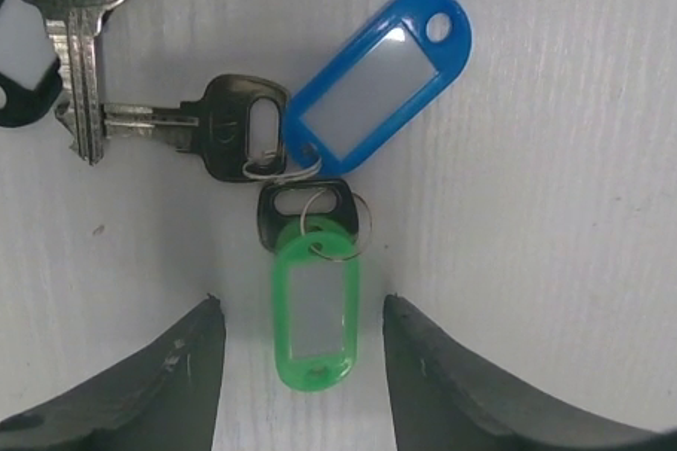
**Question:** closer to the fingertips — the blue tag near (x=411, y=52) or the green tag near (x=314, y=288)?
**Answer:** green tag

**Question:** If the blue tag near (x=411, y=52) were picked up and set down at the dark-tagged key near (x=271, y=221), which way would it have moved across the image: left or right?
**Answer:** left

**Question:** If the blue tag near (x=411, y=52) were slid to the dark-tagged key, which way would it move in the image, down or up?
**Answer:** down

